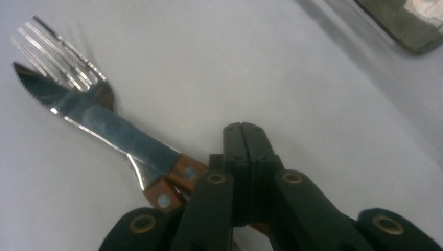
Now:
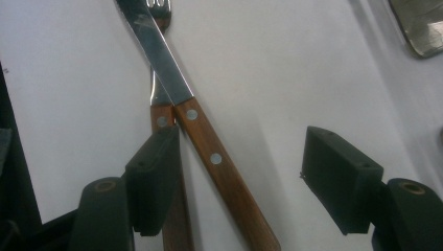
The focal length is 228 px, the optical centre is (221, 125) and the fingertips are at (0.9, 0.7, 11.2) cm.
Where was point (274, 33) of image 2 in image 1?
[236, 79]
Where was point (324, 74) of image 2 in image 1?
[309, 110]
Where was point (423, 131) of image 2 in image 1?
out of view
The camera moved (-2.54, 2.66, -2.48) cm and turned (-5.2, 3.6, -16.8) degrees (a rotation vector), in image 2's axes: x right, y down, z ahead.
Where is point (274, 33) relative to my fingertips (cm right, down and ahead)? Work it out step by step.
In image 1: (236, 79)
Lens distortion: small
Corrected for the turn = (236, 79) rotated by (5.2, -3.6, 16.8) degrees = (238, 62)
Shift in x = 238 - 274 = -36 px
Pixels from centre = 238 - 221 = 17 px
Depth = (focal length * move right - pixels from centre * move ahead) / shift = (228 * (-2.54) - 17 * (-2.48)) / (-36) = (-579.12 - (-42.16)) / (-36) = -536.96 / (-36) = 14.9 cm
Right of the camera = (x - centre x) * depth / focal length = (274 - 221) * 14.9 / 228 = 3.5 cm
Down from the camera = (y - centre y) * depth / focal length = (33 - 125) * 14.9 / 228 = -6.0 cm
Offset = (right, down, depth) - fingertips = (3.5, -6.0, 14.9) - (0.9, 0.7, 11.2) = (2.6, -6.7, 3.7) cm
If I closed now, would that point be between the fingertips? no
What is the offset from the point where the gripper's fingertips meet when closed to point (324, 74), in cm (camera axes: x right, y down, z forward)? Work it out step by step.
In image 1: (309, 110)
Lens distortion: small
Corrected for the turn = (309, 110) rotated by (5.2, -3.6, 16.8) degrees = (297, 114)
Shift in y = 114 - 74 = 40 px
Pixels from centre = 114 - 125 = -11 px
Depth = (focal length * move down - pixels from centre * move ahead) / shift = (228 * 2.66 - (-11) * (-2.48)) / 40 = (606.48 - 27.28) / 40 = 579.2 / 40 = 14.5 cm
Right of the camera = (x - centre x) * depth / focal length = (324 - 221) * 14.5 / 228 = 6.6 cm
Down from the camera = (y - centre y) * depth / focal length = (74 - 125) * 14.5 / 228 = -3.2 cm
Offset = (right, down, depth) - fingertips = (6.6, -3.2, 14.5) - (0.9, 0.7, 11.2) = (5.7, -3.9, 3.3) cm
If I closed now, would that point be between the fingertips? no
